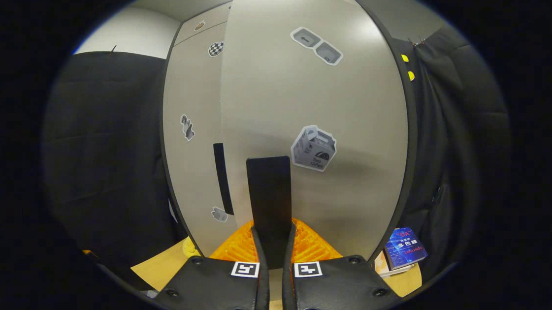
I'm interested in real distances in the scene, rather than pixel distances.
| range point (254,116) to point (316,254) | 139 millimetres |
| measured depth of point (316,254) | 78 millimetres |
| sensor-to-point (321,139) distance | 142 millimetres |
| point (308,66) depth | 131 millimetres |
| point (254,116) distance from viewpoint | 145 millimetres |
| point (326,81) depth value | 132 millimetres |
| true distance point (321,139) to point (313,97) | 47 millimetres |
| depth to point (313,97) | 137 millimetres |
